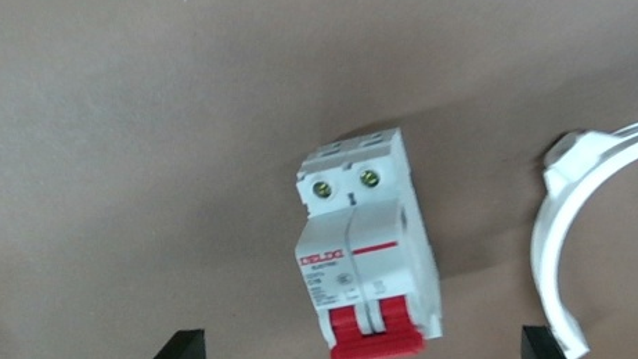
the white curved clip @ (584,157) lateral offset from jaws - right 8.4cm
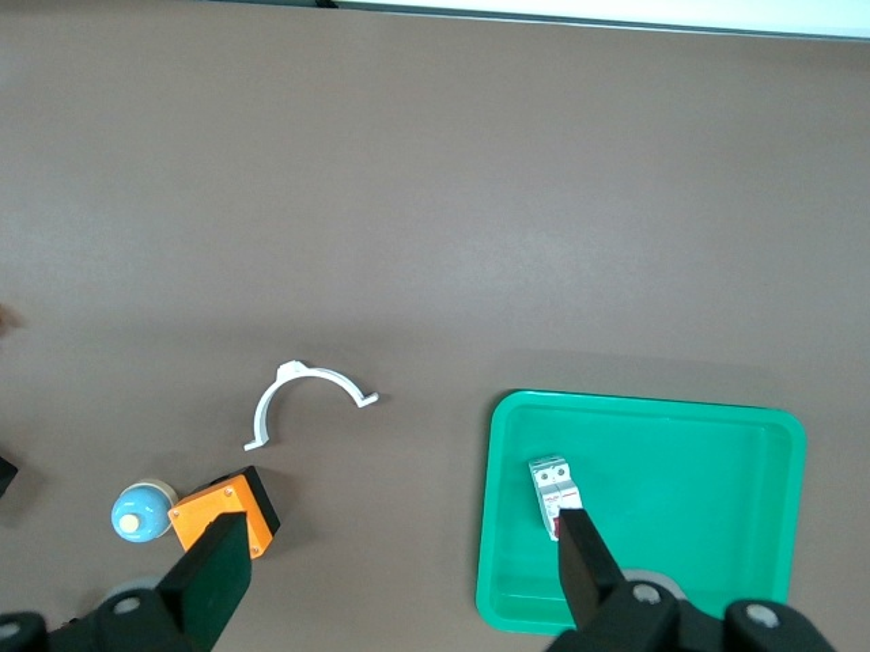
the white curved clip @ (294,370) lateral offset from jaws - left 13.8cm
